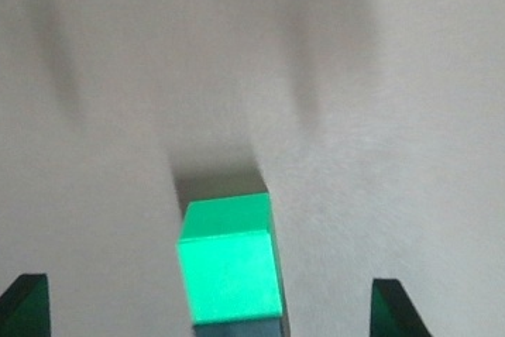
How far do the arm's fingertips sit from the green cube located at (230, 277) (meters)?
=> Distance is 0.012m.
